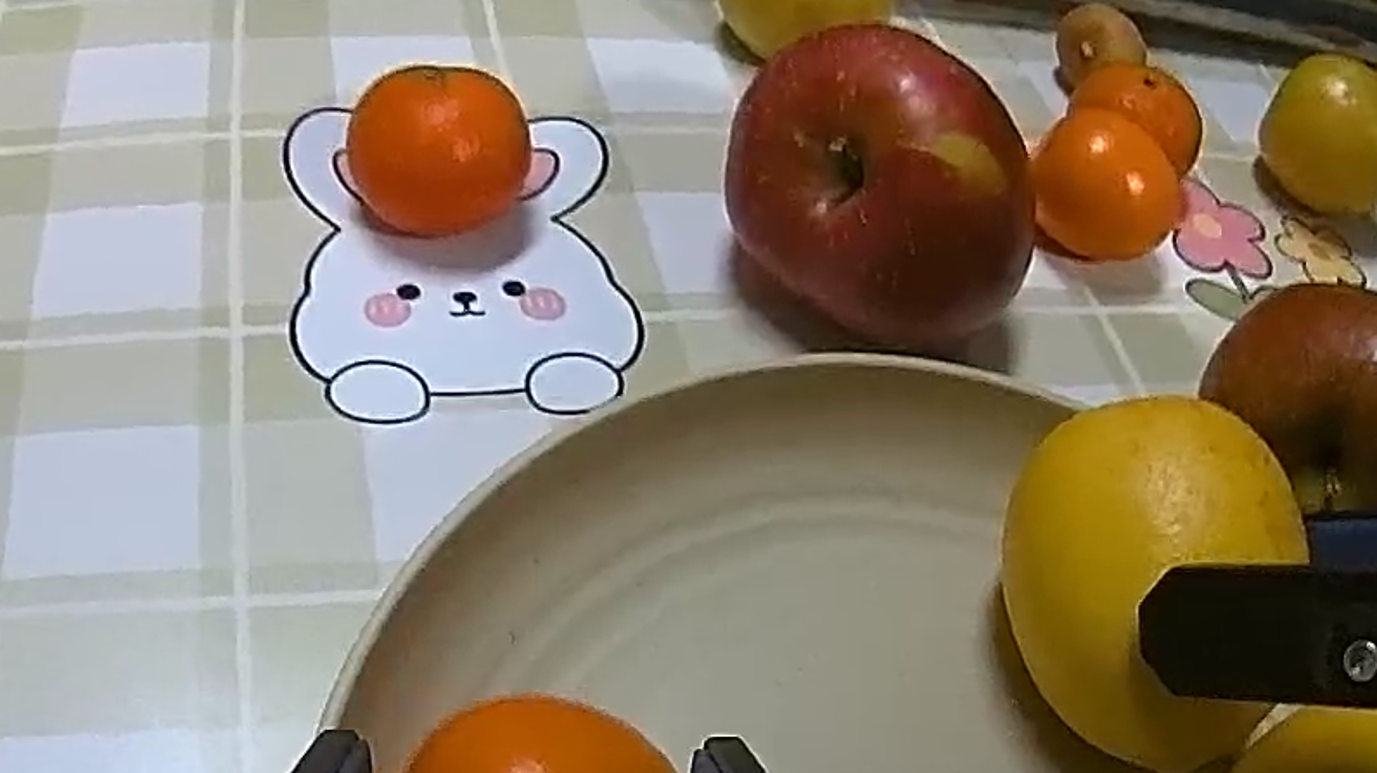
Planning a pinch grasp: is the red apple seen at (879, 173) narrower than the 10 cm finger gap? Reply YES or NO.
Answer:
YES
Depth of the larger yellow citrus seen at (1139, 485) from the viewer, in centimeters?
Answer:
17.7 cm
